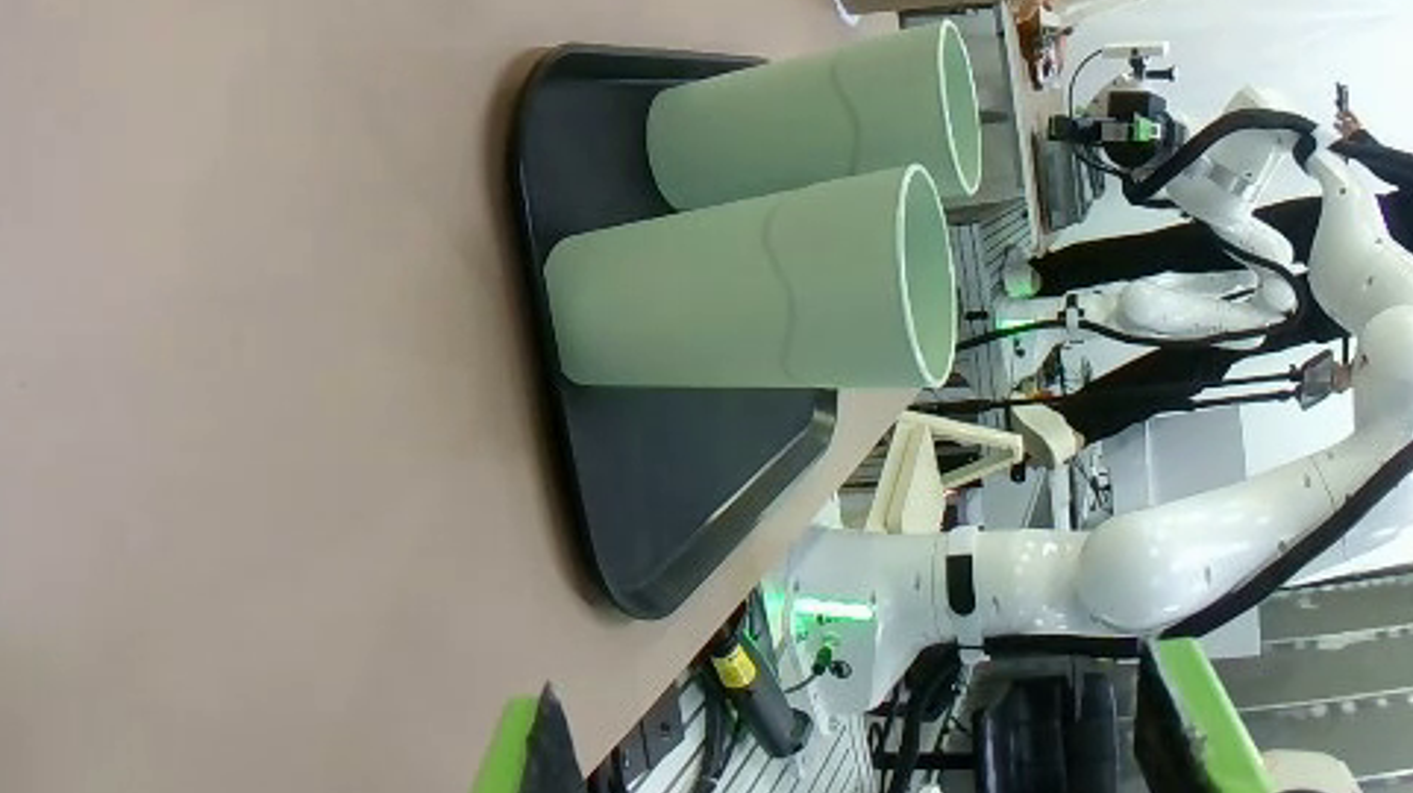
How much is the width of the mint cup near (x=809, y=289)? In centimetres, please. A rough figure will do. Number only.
7
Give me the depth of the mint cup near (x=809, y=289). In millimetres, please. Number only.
369
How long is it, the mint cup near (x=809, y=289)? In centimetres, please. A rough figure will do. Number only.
16
